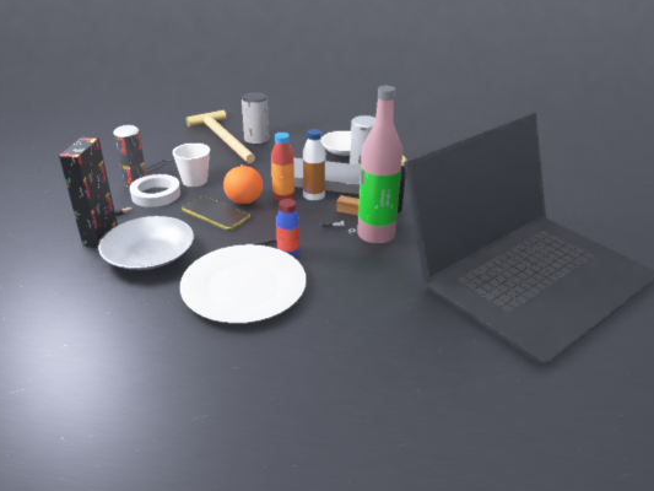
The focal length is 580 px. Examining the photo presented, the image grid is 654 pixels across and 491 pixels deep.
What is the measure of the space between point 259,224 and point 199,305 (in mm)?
282

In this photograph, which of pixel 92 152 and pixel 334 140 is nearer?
pixel 92 152

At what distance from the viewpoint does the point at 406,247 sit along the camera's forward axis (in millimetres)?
1127

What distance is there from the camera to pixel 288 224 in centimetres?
104.8

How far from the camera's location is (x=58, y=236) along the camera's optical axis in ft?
3.75

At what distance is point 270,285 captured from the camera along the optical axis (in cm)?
101.6

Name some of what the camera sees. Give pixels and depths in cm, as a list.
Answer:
- bottle (282,168): 122.4 cm
- phone (216,212): 120.7 cm
- bowl (338,143): 151.0 cm

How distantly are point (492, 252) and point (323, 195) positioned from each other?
391mm

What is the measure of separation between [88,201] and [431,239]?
625 mm

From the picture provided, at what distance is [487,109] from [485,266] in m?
0.84

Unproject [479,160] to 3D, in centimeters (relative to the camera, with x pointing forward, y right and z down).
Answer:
(105.0, 27.8, -15.6)

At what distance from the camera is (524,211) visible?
1153 mm

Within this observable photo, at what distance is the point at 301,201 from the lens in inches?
49.86

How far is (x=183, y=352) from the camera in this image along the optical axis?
88.3 cm

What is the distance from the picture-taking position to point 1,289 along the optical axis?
1.00m

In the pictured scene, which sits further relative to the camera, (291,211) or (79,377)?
(291,211)

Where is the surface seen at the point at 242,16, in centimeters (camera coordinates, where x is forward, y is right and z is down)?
(270.5, -40.3, -109.1)

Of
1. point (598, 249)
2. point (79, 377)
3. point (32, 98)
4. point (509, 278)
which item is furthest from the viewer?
point (32, 98)
